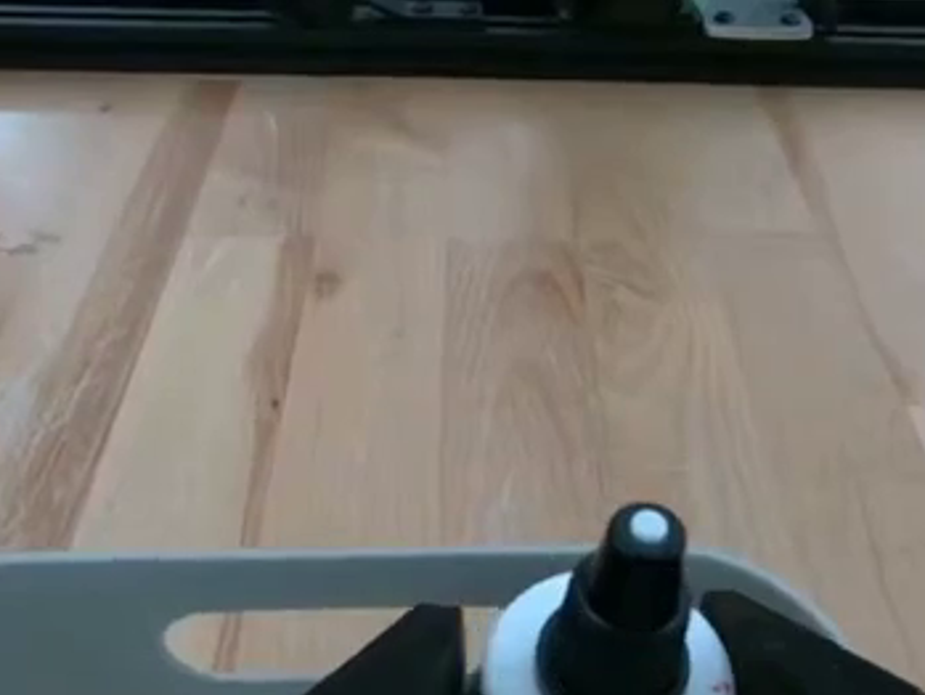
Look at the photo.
Q1. Measure how far the small food coloring bottle is from the gripper's fingertips. Tell me briefly.
A1. I estimate 0.025 metres.

